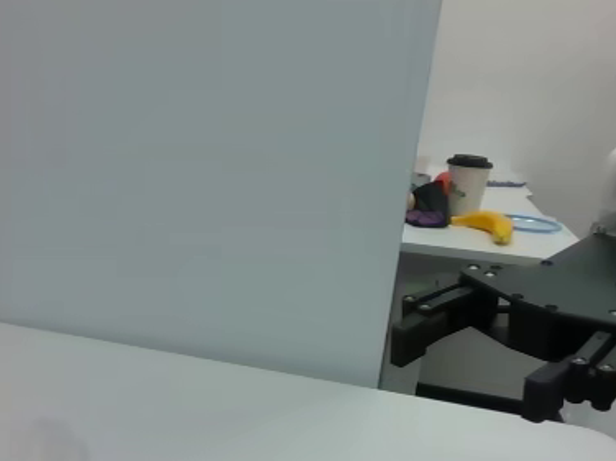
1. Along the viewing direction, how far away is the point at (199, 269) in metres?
Looks like 0.878 meters.
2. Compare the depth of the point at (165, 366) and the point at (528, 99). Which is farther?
It's the point at (528, 99).
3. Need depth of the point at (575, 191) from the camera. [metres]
That's 2.543 meters.
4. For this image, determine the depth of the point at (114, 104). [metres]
The point at (114, 104) sits about 0.858 meters away.
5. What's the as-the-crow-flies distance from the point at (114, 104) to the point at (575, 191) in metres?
Roughly 1.872 meters in a straight line.
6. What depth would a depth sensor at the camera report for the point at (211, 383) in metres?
Depth: 0.828 meters.
